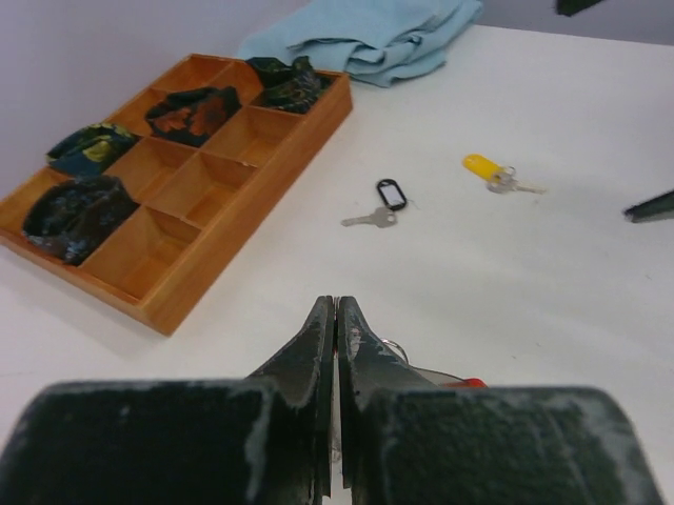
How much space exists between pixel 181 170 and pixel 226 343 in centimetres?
18.8

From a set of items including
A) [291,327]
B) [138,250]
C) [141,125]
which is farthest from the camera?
[141,125]

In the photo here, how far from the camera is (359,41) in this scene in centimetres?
52.7

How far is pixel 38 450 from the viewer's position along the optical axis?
0.03 m

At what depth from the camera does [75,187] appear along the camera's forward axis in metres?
0.38

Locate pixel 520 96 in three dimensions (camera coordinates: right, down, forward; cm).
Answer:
(20.7, -18.2, 47.7)

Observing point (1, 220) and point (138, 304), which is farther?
point (1, 220)

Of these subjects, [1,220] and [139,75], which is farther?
[139,75]

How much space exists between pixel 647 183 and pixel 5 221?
0.63 meters

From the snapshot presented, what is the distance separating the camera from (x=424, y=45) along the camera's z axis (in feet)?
1.66

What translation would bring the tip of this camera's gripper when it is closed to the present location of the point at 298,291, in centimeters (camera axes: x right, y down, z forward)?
(-3.6, 1.6, 20.8)

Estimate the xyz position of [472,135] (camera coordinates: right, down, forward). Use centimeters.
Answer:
(14.1, -12.8, 44.8)

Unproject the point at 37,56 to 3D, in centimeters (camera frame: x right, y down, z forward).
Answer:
(-33.1, -21.2, 44.0)

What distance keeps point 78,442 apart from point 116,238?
387 millimetres

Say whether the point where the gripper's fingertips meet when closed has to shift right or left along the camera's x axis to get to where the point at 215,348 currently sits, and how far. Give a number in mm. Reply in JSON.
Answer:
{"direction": "left", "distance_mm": 102}

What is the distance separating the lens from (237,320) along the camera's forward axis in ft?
1.15

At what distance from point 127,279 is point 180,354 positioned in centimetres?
10.5

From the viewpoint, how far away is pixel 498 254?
34.9 cm

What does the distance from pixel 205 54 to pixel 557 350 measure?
61.2cm

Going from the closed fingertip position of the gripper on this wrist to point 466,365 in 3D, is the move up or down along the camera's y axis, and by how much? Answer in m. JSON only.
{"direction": "down", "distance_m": 0.063}

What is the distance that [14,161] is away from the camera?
45.6 cm

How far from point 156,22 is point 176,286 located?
401mm

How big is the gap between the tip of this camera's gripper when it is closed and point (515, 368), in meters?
0.20

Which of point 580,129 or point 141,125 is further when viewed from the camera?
point 141,125

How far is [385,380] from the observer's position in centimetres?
7.6

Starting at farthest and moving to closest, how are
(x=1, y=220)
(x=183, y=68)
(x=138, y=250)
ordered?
(x=183, y=68)
(x=1, y=220)
(x=138, y=250)

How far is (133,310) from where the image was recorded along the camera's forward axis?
1.085 feet
